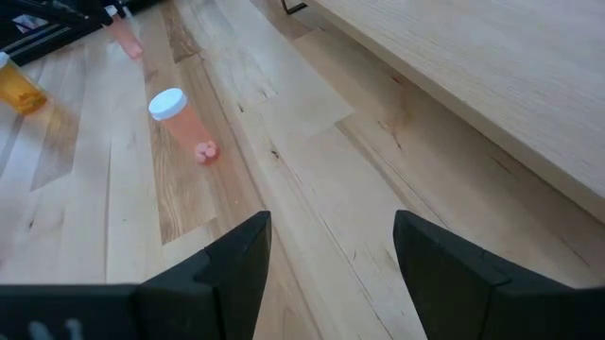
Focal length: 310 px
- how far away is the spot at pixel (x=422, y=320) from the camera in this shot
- I'd estimate 8.6 cm.
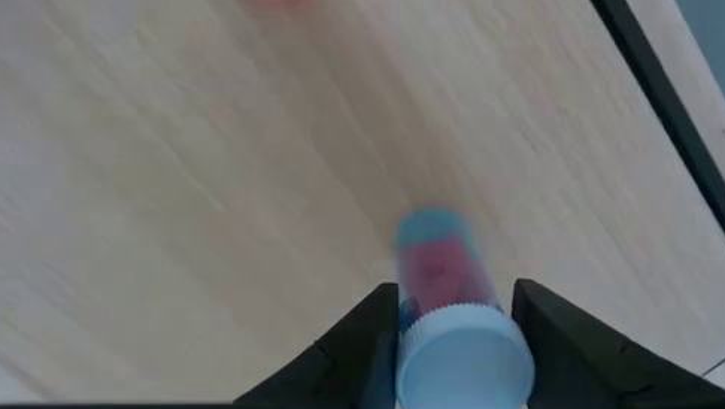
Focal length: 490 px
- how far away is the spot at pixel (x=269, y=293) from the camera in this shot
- I'd estimate 14.8 cm.
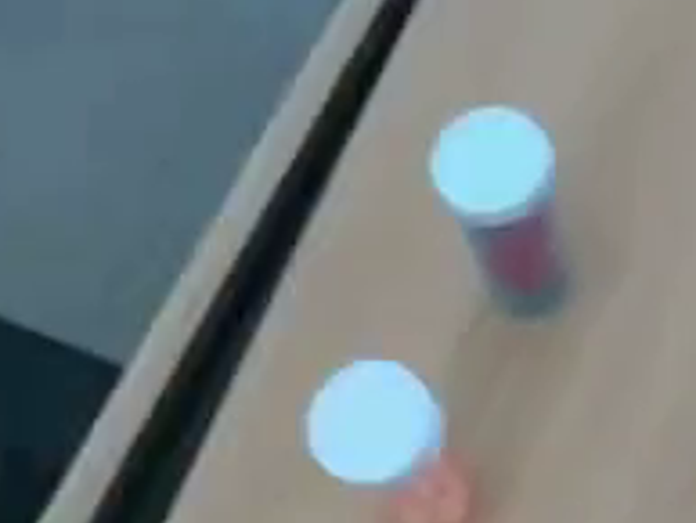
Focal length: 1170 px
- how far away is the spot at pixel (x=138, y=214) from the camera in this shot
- I'd estimate 145.7 cm.
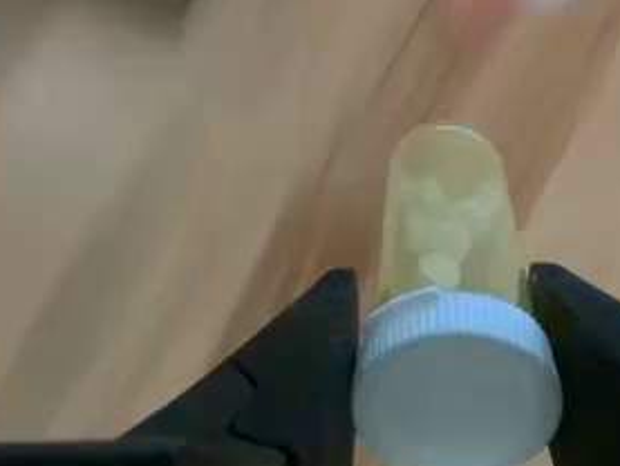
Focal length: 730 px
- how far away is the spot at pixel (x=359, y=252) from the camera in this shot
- I'd estimate 25.6 cm.
